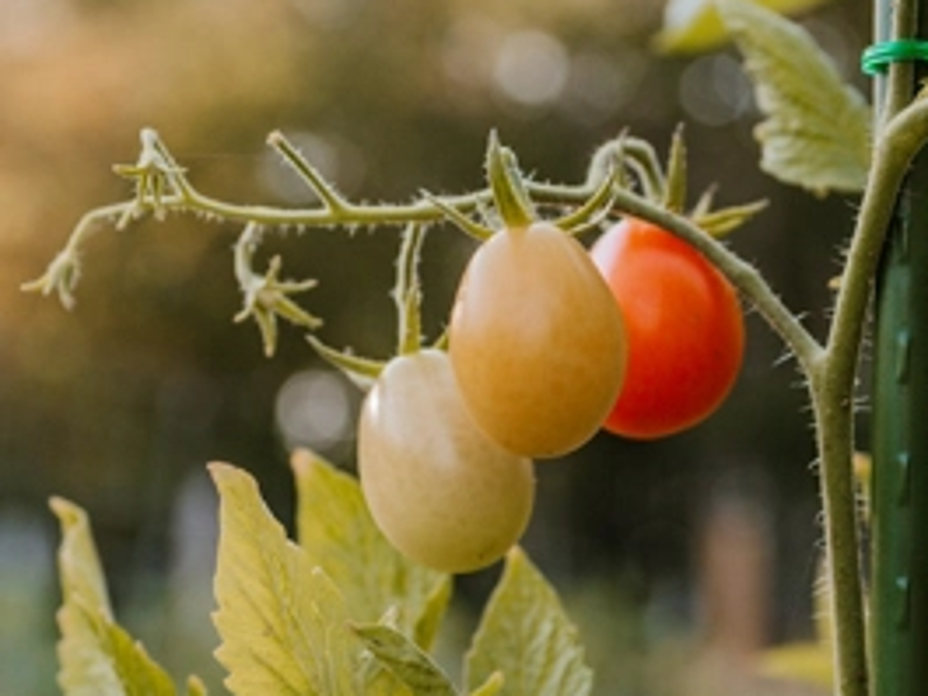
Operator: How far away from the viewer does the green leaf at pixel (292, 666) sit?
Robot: 46.7 cm
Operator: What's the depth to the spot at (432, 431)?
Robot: 48.4 cm
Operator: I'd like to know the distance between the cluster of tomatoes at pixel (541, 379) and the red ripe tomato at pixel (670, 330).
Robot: 5.0 cm
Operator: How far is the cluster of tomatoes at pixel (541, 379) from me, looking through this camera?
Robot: 46.4 cm
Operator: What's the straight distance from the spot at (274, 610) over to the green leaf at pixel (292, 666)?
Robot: 1.0 cm
